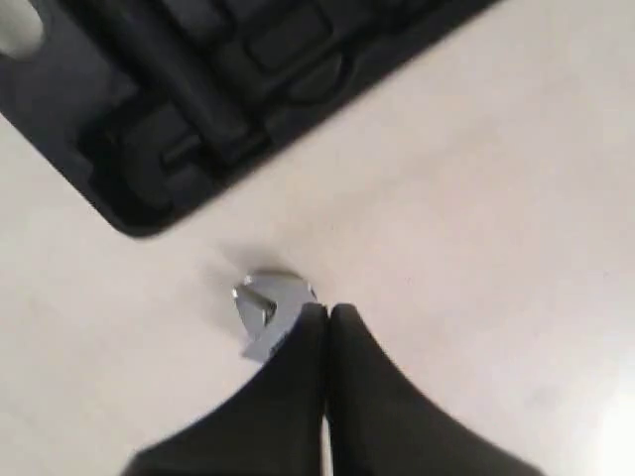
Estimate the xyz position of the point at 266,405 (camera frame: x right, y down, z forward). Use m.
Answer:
(-0.007, 0.027, 0.071)

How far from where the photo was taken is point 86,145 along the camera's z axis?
201 millimetres

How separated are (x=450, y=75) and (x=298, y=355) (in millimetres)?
163

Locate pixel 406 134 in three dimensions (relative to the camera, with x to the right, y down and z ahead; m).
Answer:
(0.040, -0.037, 0.218)

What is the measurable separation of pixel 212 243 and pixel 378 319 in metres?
0.09

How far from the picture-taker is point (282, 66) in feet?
0.66

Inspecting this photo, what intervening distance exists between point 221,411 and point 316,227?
0.16 meters

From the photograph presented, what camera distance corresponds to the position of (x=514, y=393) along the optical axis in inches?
11.00

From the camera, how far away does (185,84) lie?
19.7 cm

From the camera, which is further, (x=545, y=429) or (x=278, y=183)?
(x=545, y=429)

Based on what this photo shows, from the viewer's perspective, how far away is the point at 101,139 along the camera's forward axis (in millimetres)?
201

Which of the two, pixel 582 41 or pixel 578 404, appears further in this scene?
pixel 578 404

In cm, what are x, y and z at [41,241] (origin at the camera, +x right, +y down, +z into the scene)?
(-12.4, 1.0, 22.2)

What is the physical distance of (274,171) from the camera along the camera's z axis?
0.22 metres

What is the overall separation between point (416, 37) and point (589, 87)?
8.7 centimetres

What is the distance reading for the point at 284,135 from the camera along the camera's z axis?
20.7 centimetres

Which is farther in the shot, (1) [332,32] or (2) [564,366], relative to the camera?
(2) [564,366]

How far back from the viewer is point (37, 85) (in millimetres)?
192

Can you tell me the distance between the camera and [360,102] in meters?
0.21

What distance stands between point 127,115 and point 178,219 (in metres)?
0.05
